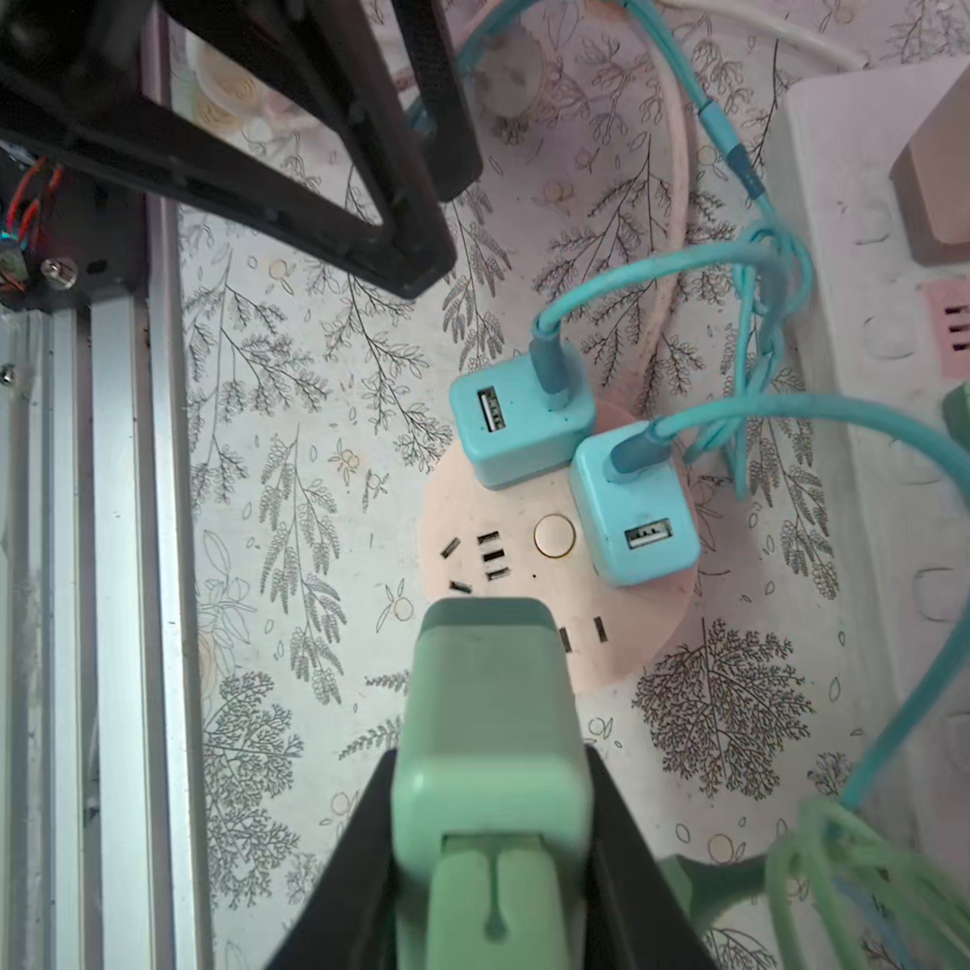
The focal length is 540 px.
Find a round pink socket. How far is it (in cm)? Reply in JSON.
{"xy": [481, 579], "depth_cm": 19.5}
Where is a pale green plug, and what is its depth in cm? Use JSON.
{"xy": [493, 714], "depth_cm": 7.6}
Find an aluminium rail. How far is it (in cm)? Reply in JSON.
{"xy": [77, 588], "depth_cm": 24.0}
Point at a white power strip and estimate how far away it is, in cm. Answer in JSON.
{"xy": [841, 277], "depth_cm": 19.8}
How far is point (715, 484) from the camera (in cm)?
22.0
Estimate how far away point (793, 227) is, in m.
0.22
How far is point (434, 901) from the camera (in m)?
0.06
